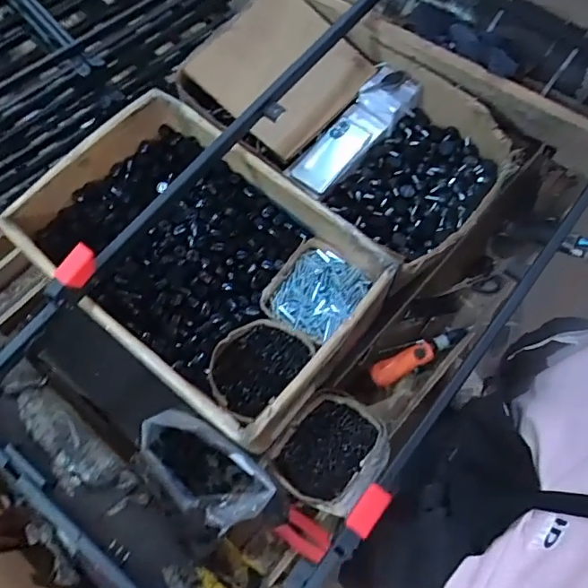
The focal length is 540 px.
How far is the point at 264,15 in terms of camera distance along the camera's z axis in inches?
40.54

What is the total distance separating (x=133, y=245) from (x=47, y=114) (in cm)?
120.2

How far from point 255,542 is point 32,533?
1.121ft

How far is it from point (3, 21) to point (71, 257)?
1.595 metres

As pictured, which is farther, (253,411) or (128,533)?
(253,411)

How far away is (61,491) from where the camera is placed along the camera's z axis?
66.9 cm

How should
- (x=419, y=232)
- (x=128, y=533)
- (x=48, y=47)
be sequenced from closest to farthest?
1. (x=128, y=533)
2. (x=419, y=232)
3. (x=48, y=47)

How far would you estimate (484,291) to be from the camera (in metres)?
1.008

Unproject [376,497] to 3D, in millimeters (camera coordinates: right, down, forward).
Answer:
(93, 229, 615)

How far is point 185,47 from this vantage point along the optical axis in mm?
2021

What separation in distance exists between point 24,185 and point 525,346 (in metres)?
1.632

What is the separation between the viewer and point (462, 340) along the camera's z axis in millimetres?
941

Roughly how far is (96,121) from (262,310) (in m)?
1.211

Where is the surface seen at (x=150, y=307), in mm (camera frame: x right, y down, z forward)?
(-238, 23, 903)

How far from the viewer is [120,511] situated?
689 mm

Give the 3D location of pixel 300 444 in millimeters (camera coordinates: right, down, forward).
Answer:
(11, 237, 862)

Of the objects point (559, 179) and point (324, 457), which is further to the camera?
point (559, 179)

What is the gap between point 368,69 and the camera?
1.015m

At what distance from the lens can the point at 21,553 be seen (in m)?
0.708

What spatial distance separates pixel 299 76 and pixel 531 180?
48.9 cm

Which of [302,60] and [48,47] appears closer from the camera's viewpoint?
[302,60]

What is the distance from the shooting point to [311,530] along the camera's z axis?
2.719ft

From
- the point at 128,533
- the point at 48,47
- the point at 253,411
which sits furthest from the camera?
the point at 48,47
